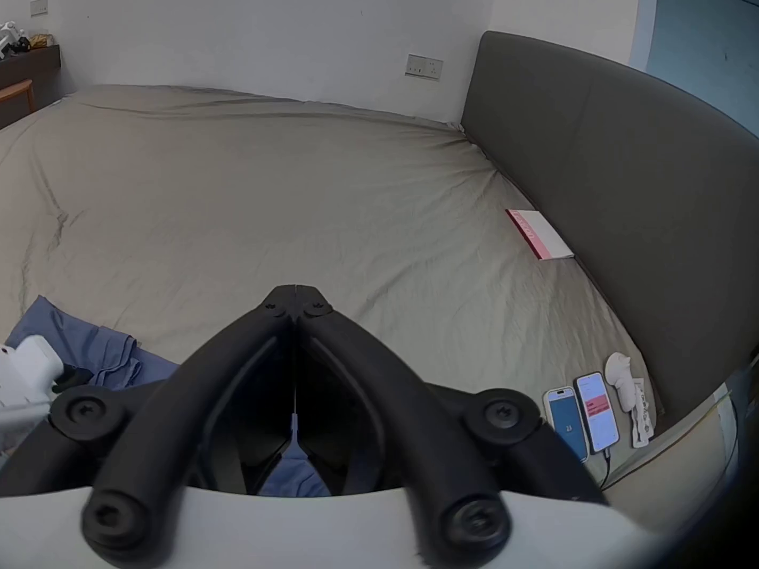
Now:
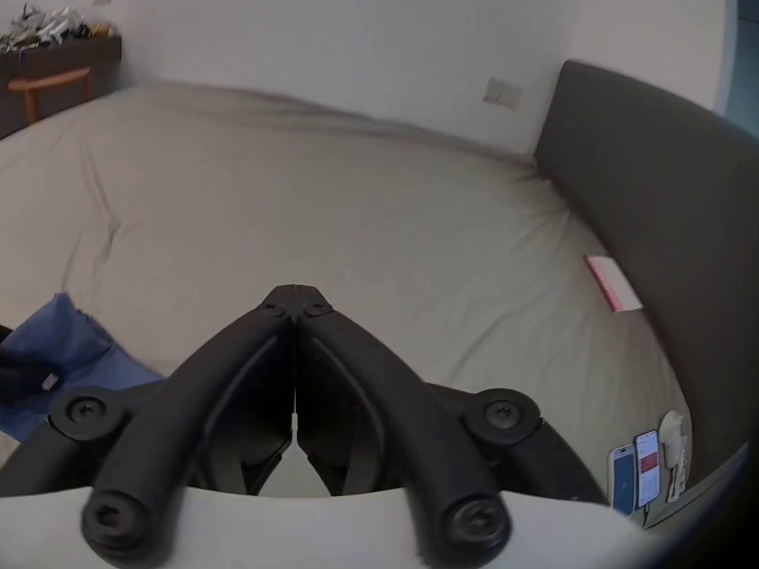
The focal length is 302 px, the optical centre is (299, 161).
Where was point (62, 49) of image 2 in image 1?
[5, 64]
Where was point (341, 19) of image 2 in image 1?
[262, 11]
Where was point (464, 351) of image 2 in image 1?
[372, 297]
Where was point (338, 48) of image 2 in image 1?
[261, 38]
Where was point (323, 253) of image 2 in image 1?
[241, 222]
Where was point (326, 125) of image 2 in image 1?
[253, 111]
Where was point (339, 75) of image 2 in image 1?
[264, 63]
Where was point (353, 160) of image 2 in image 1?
[276, 141]
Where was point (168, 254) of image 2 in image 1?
[108, 236]
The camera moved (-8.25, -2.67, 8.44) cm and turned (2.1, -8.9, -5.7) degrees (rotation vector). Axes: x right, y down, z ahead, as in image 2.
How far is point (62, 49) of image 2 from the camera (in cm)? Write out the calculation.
Match in image 1: (5, 64)
Lens distortion: too large to triangulate
Estimated depth: about 112.2 cm
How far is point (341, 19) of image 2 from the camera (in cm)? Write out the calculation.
Match in image 1: (262, 11)
Lens distortion: too large to triangulate
Estimated depth: about 119.3 cm
